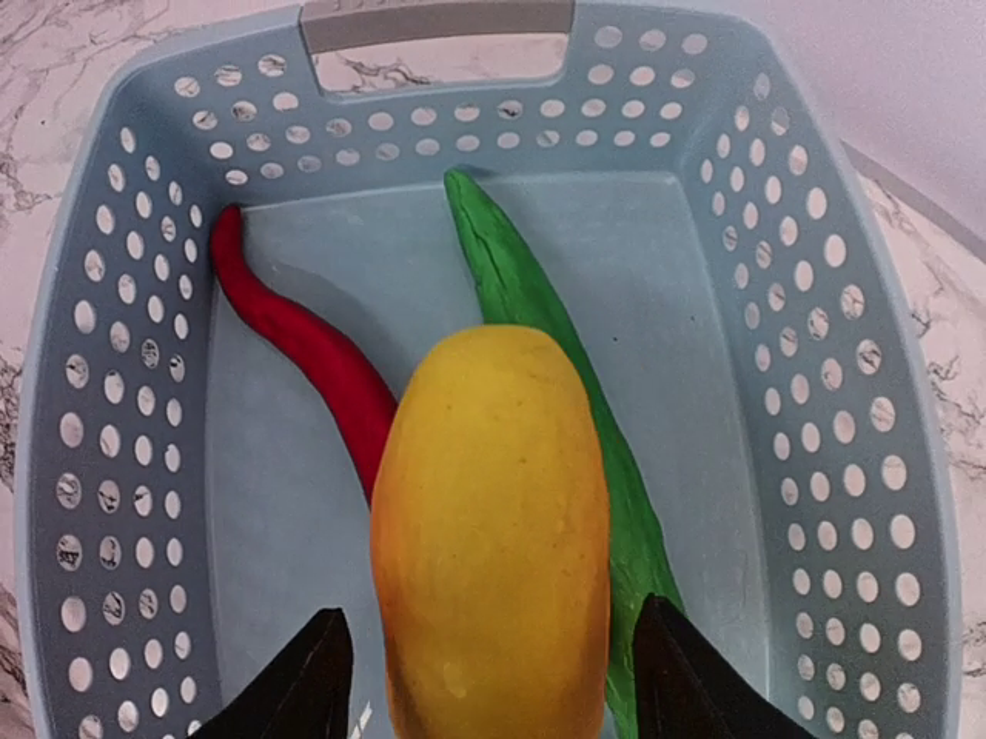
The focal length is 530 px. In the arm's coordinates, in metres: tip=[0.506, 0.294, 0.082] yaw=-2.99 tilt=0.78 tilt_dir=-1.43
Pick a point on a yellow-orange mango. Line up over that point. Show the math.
Yellow-orange mango: pixel (486, 524)
Where the gripper would land: (493, 630)
Error right in the picture ≈ -0.001 m
Error up in the picture ≈ 0.021 m
Picture right, in the arm's axes = (cos(yaw), sin(yaw)) = (cos(-2.99), sin(-2.99)) = (-0.989, -0.151)
Picture up, in the arm's axes = (-sin(yaw), cos(yaw)) = (0.151, -0.989)
Move = error right × picture right + error up × picture up = -0.001 × (-0.989, -0.151) + 0.021 × (0.151, -0.989) = (0.004, -0.021) m
Target = tip + move = (0.506, 0.294) + (0.004, -0.021) = (0.510, 0.273) m
Distance to move = √(0.004² + (-0.021)²) = 0.021 m
Already lined up (within 0.02 m)? 0.021 ≥ 0.02, so no
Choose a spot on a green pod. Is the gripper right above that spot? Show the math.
Green pod: pixel (524, 293)
Where the gripper would land: (493, 630)
Error right in the picture ≈ 0.012 m
Error up in the picture ≈ 0.091 m
Picture right, in the arm's axes = (cos(yaw), sin(yaw)) = (cos(-2.99), sin(-2.99)) = (-0.989, -0.151)
Picture up, in the arm's axes = (-sin(yaw), cos(yaw)) = (0.151, -0.989)
Move = error right × picture right + error up × picture up = 0.012 × (-0.989, -0.151) + 0.091 × (0.151, -0.989) = (0.002, -0.092) m
Target = tip + move = (0.506, 0.294) + (0.002, -0.092) = (0.508, 0.202) m
Distance to move = √(0.002² + (-0.092)²) = 0.092 m
Lined up (within 0.02 m)? 0.092 ≥ 0.02, so no
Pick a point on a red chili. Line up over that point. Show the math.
Red chili: pixel (301, 347)
Where the gripper would land: (493, 630)
Error right in the picture ≈ -0.060 m
Error up in the picture ≈ 0.077 m
Picture right, in the arm's axes = (cos(yaw), sin(yaw)) = (cos(-2.99), sin(-2.99)) = (-0.989, -0.151)
Picture up, in the arm's axes = (-sin(yaw), cos(yaw)) = (0.151, -0.989)
Move = error right × picture right + error up × picture up = -0.060 × (-0.989, -0.151) + 0.077 × (0.151, -0.989) = (0.071, -0.067) m
Target = tip + move = (0.506, 0.294) + (0.071, -0.067) = (0.577, 0.227) m
Distance to move = √(0.071² + (-0.067)²) = 0.098 m
Already lined up (within 0.02 m)? 0.098 ≥ 0.02, so no
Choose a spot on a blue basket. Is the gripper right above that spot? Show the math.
Blue basket: pixel (432, 23)
Where the gripper would land: (493, 630)
Error right in the picture ≈ -0.016 m
Error up in the picture ≈ 0.154 m
Picture right, in the arm's axes = (cos(yaw), sin(yaw)) = (cos(-2.99), sin(-2.99)) = (-0.989, -0.151)
Picture up, in the arm's axes = (-sin(yaw), cos(yaw)) = (0.151, -0.989)
Move = error right × picture right + error up × picture up = -0.016 × (-0.989, -0.151) + 0.154 × (0.151, -0.989) = (0.039, -0.150) m
Target = tip + move = (0.506, 0.294) + (0.039, -0.150) = (0.545, 0.144) m
Distance to move = √(0.039² + (-0.150)²) = 0.155 m
Lined up (within 0.02 m)? 0.155 ≥ 0.02, so no
